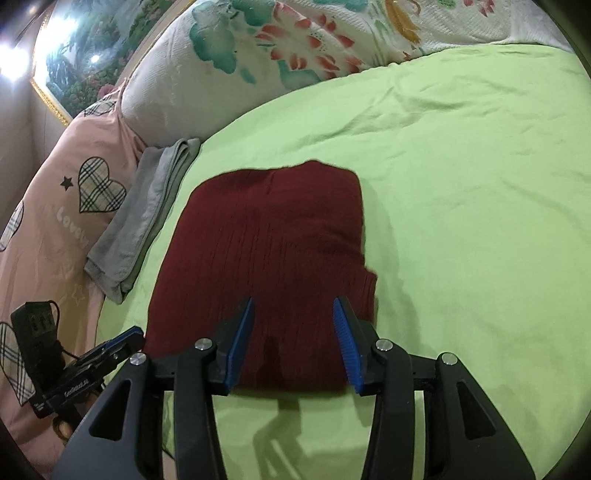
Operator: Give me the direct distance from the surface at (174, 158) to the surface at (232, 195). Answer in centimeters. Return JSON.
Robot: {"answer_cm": 41.9}
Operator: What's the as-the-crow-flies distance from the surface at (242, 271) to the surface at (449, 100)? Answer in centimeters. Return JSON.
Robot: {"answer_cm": 35.0}
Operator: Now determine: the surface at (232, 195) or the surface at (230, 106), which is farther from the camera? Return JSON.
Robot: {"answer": "surface at (230, 106)"}
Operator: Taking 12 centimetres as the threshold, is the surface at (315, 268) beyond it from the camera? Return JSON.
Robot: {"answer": true}
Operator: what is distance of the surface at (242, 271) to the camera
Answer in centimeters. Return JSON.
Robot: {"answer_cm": 17.8}
